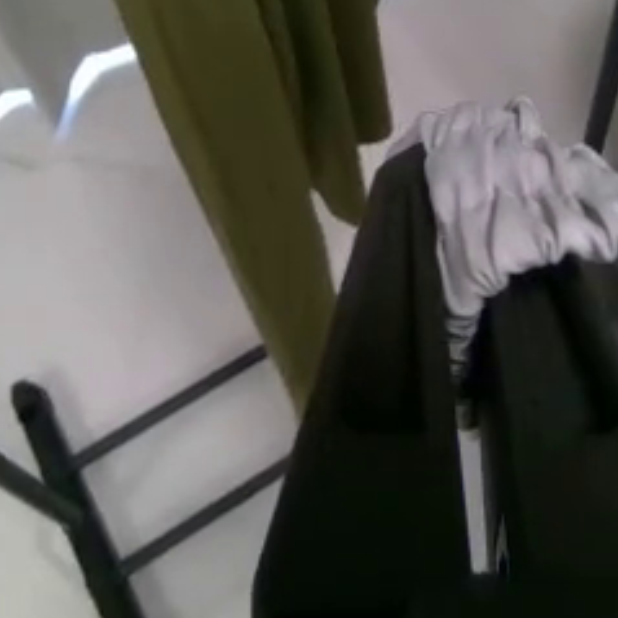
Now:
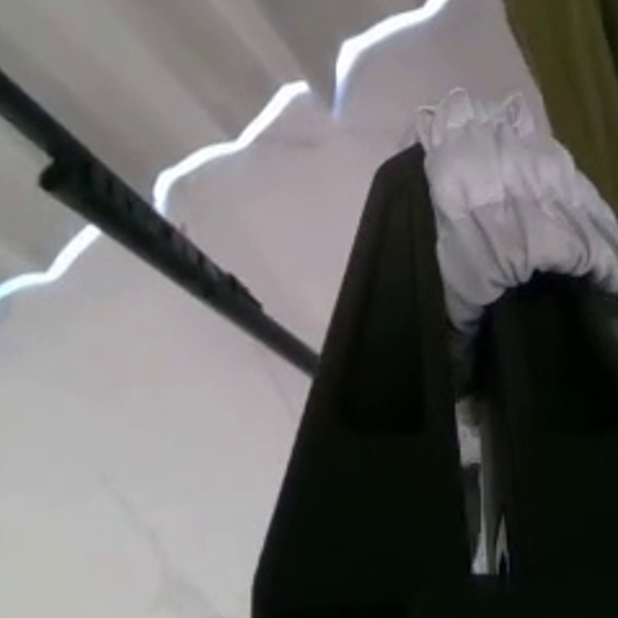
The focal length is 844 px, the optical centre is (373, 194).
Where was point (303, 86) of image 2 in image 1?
[28, 97]
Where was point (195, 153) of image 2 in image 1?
out of view
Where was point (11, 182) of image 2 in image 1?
out of view
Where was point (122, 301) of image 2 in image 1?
out of view
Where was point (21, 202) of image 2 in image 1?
out of view
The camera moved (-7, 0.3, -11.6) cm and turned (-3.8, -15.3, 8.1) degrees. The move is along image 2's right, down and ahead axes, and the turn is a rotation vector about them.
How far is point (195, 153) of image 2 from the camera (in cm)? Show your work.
In image 1: out of view, so can't triangulate
Depth ~ 153.1 cm
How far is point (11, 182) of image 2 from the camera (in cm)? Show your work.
In image 1: out of view, so can't triangulate
Depth ~ 136.2 cm
